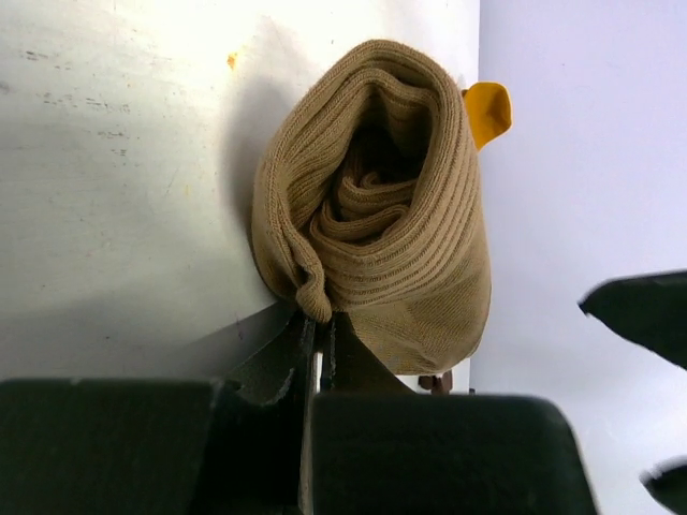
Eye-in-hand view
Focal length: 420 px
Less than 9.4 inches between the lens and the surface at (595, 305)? Yes.
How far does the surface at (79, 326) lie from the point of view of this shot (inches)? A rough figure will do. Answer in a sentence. It's 3 inches away.
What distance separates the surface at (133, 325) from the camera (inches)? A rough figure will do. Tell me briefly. About 3 inches from the camera.
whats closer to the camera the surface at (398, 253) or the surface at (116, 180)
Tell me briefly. The surface at (116, 180), I think.
